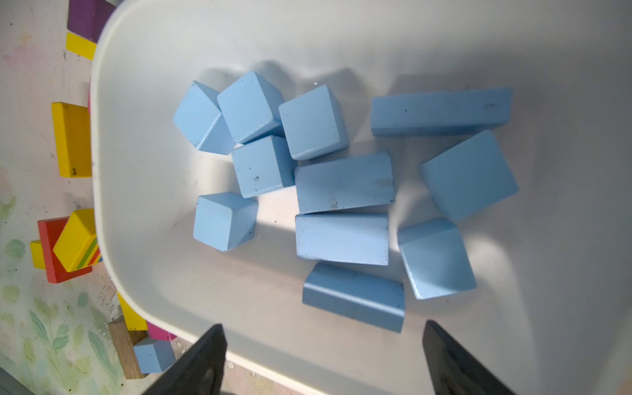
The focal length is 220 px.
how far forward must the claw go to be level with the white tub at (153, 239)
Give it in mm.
67 millimetres
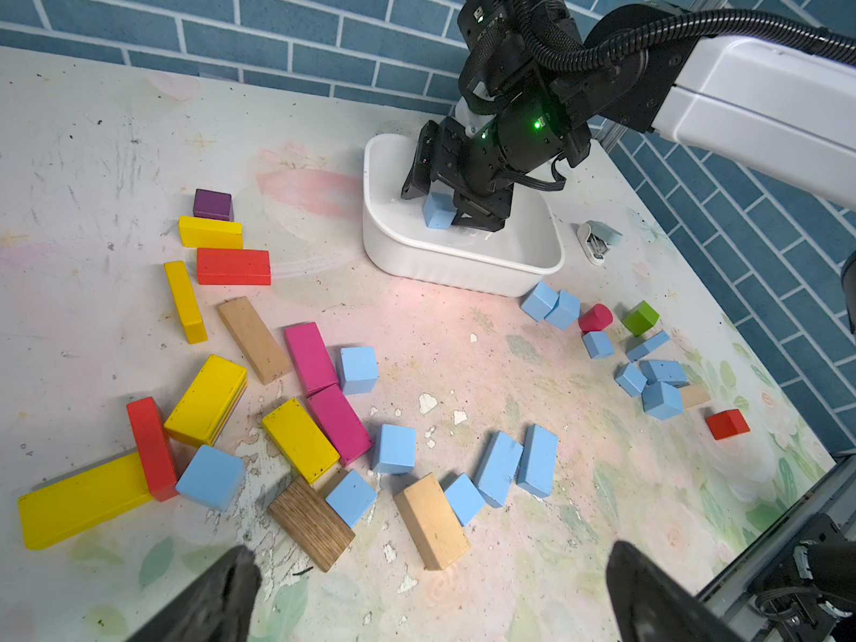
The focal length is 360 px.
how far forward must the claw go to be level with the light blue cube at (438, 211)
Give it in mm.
382 millimetres
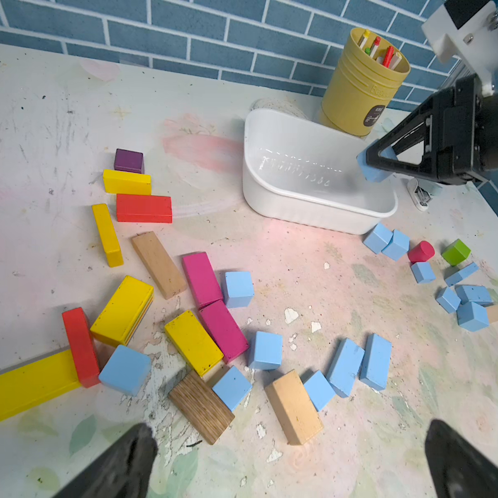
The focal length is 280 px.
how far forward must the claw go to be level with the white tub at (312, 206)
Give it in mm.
311 millimetres
